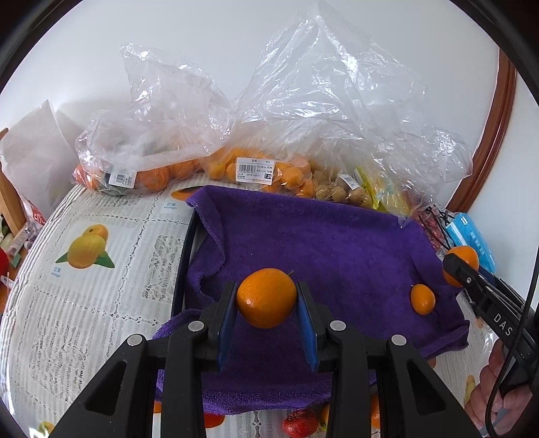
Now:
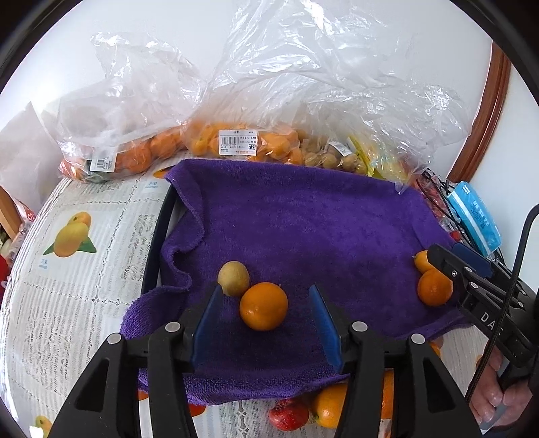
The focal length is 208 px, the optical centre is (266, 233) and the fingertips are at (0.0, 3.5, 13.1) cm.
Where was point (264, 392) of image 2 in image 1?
[281, 404]
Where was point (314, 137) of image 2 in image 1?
[326, 171]
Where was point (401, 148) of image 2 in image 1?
[406, 186]
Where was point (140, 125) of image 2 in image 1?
[166, 147]
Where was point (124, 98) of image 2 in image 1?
[156, 122]
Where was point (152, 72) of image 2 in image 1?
[177, 92]
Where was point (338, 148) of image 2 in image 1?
[347, 181]
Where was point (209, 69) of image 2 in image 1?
[234, 93]
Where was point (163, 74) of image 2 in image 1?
[189, 96]
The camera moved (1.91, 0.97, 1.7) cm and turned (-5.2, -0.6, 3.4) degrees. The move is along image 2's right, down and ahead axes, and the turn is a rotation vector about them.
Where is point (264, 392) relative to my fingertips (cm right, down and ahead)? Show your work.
In image 1: (281, 404)
Lens distortion: too large to triangulate
Estimated depth ≈ 9.1 cm
Right of the camera ≈ -0.1 cm
Down from the camera ≈ 8.9 cm
From the fingertips = (right, down, depth) − fingertips = (-0.1, 8.9, 9.1) − (0.0, 3.5, 13.1) = (-0.1, 5.4, -4.0) cm
If I closed now, would that point be between the fingertips? no
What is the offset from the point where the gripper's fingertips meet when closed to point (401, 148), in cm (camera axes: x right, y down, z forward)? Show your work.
In image 1: (406, 186)
Lens distortion: too large to triangulate
Estimated depth ≈ 19.7 cm
Right of the camera ≈ 16.4 cm
Down from the camera ≈ -10.4 cm
From the fingertips = (right, down, depth) − fingertips = (16.4, -10.4, 19.7) − (0.0, 3.5, 13.1) = (16.4, -13.9, 6.6) cm
If I closed now, would that point be between the fingertips? no
